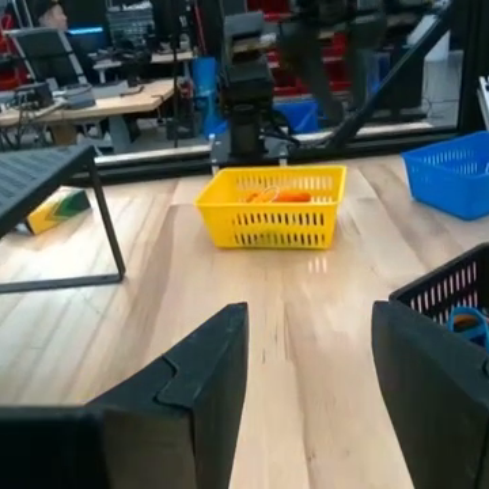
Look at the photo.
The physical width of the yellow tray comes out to 0.143 m.
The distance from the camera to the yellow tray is 0.451 m.
